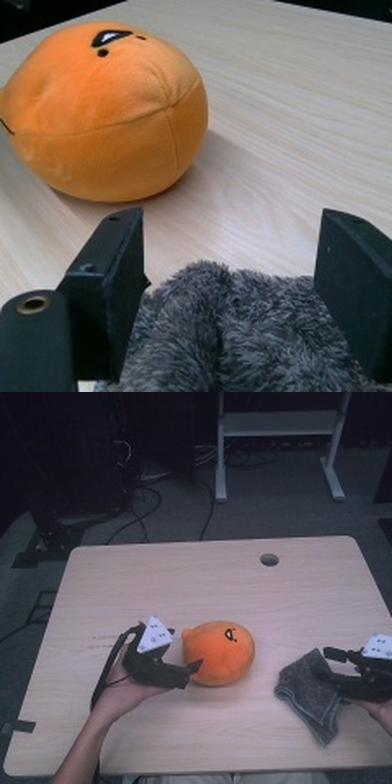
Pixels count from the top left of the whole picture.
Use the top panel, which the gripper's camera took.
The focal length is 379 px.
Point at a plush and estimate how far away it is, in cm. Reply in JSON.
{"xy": [104, 111], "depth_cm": 20.2}
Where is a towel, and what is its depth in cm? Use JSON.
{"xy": [235, 346], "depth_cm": 13.5}
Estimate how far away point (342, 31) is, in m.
0.457
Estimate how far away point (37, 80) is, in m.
0.214
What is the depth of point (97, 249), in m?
0.081
